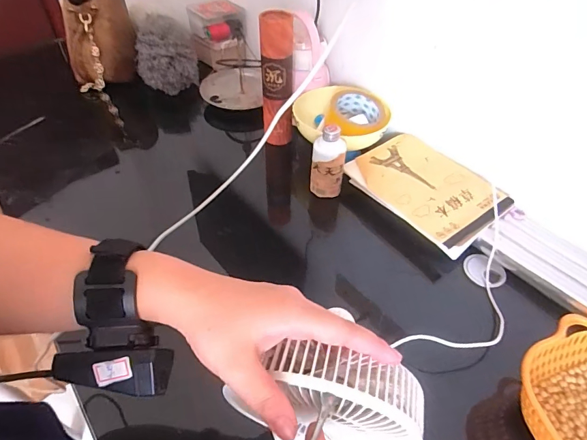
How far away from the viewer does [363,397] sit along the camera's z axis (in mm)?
236

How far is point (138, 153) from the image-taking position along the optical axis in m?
1.067

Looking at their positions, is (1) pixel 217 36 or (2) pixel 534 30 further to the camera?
(1) pixel 217 36

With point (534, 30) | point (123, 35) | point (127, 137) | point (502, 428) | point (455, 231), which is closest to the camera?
point (502, 428)

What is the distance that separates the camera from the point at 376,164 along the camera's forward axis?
65.2 centimetres

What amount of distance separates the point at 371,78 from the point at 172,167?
598 millimetres

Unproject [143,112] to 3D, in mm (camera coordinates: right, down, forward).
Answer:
(-377, -270, 972)

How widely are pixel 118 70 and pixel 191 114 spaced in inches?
8.01

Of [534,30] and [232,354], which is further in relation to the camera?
[534,30]

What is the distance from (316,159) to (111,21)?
0.621 meters

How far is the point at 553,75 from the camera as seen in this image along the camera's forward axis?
2.301ft

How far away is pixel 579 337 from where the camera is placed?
402 millimetres

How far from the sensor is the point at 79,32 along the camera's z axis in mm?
839

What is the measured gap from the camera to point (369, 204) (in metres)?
0.686

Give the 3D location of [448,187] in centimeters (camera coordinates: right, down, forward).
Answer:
(24.3, -5.1, 60.4)

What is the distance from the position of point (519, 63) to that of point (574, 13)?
0.108 m

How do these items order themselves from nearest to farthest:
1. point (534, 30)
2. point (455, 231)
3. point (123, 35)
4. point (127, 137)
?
1. point (455, 231)
2. point (534, 30)
3. point (123, 35)
4. point (127, 137)

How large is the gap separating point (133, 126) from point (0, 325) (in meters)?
0.859

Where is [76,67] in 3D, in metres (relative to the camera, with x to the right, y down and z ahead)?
(-0.505, -0.354, 0.897)

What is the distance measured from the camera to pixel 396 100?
0.865 m

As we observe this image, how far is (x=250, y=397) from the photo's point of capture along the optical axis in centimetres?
22.4

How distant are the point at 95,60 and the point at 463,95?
808 millimetres
